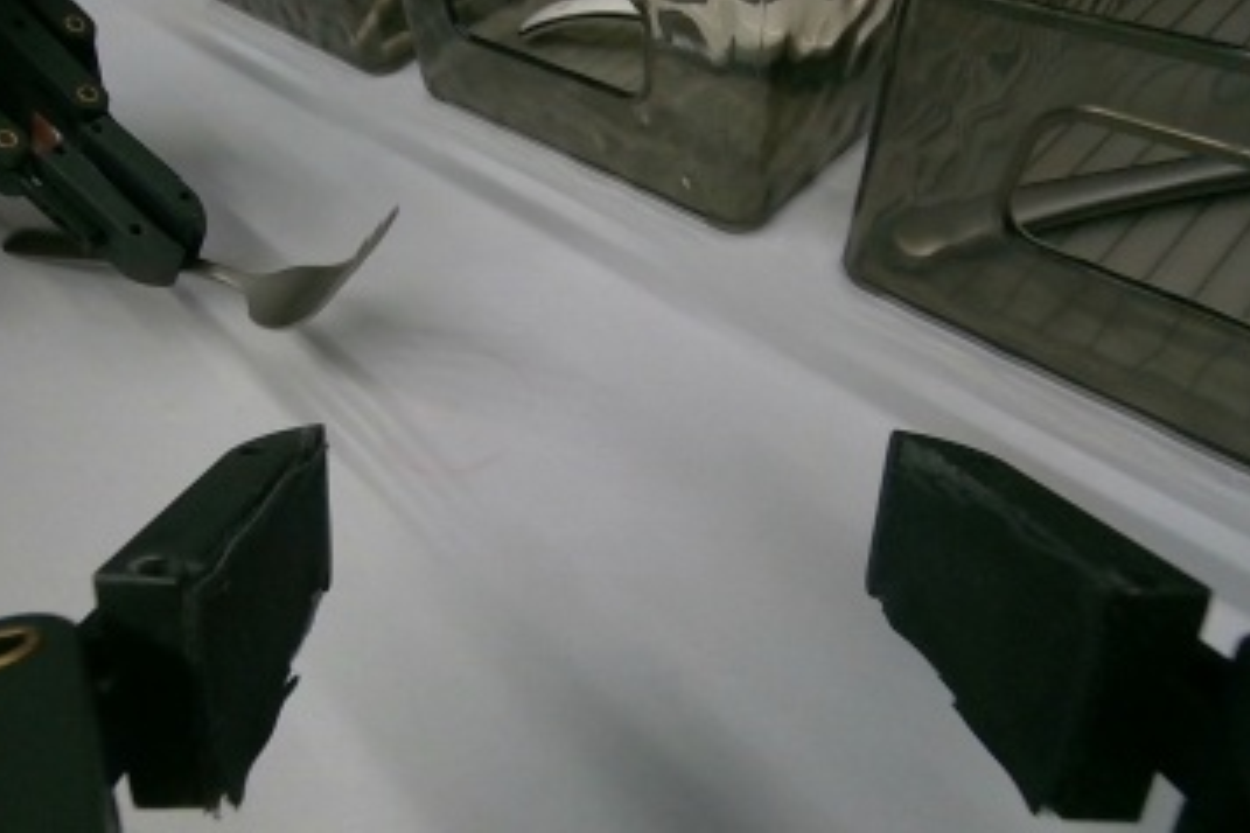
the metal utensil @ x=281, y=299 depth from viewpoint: 20.7 cm
